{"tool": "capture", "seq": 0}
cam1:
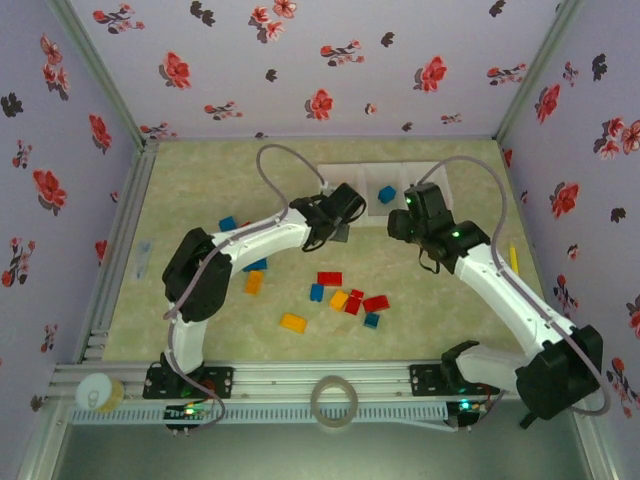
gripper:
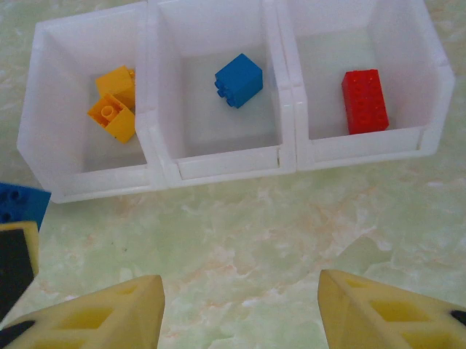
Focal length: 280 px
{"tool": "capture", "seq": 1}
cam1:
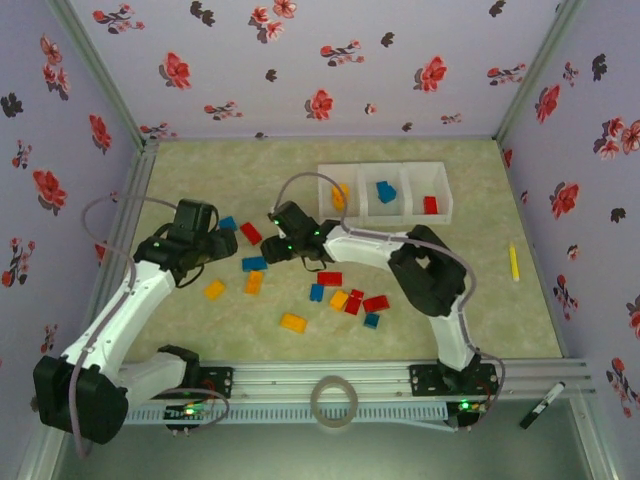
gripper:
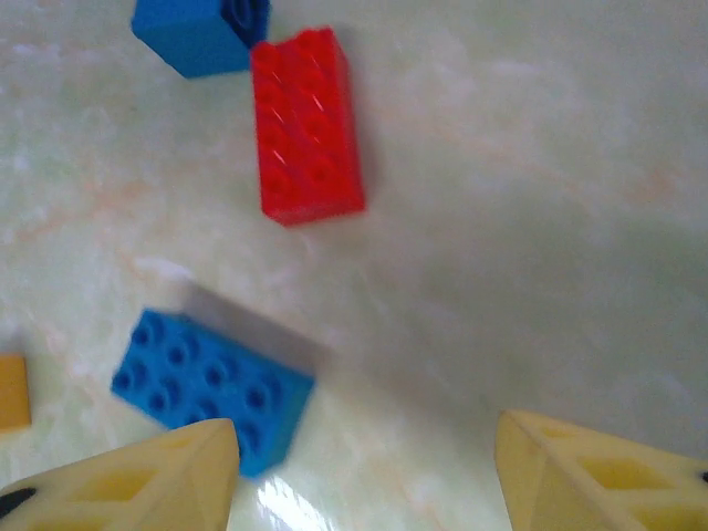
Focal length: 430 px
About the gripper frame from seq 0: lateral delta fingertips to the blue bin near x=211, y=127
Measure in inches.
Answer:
left by 1.1
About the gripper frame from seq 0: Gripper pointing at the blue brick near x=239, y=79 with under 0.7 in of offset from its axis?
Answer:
no
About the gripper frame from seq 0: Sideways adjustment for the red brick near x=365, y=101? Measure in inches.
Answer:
right by 4.9
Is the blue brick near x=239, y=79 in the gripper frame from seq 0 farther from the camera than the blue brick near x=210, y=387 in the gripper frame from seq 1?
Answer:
yes
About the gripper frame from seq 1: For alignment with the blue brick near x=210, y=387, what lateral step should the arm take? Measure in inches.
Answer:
left by 1.9
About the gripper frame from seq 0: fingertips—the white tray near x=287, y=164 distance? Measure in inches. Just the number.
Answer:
6.8
